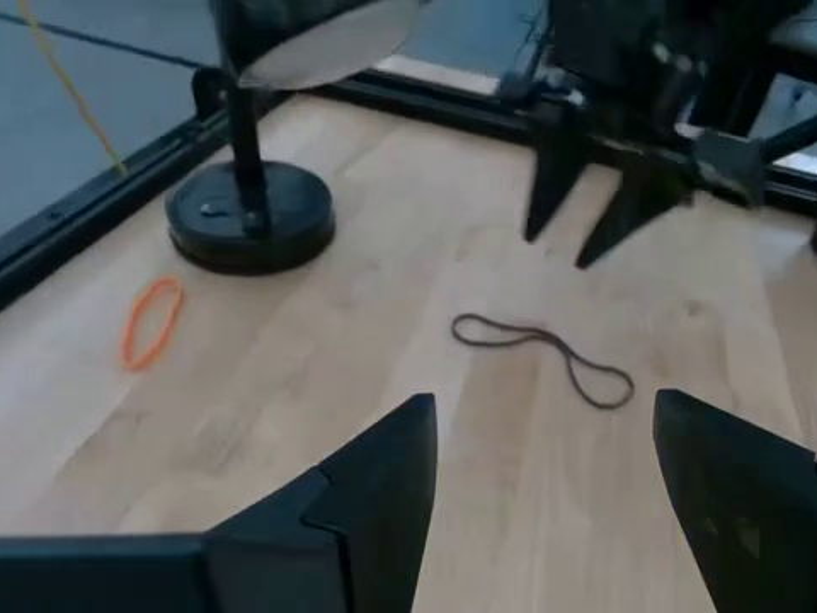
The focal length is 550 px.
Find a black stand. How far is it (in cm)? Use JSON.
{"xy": [251, 213], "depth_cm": 42.1}
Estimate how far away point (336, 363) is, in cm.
36.6
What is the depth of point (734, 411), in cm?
38.7
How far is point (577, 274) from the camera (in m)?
0.474
